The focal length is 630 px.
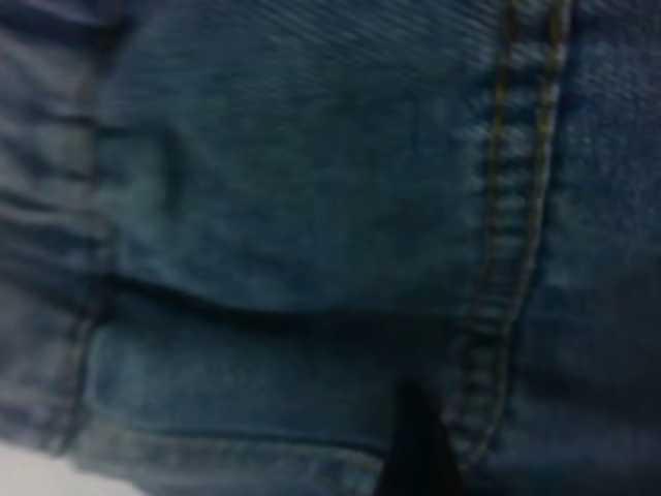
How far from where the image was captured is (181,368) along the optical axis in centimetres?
12.3

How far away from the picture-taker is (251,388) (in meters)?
0.123

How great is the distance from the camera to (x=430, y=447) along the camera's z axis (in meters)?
0.097

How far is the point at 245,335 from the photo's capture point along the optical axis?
4.76 inches

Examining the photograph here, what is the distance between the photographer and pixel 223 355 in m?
0.122

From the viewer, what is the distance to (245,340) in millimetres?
121

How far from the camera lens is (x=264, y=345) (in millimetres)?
121

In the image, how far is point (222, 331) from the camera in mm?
121
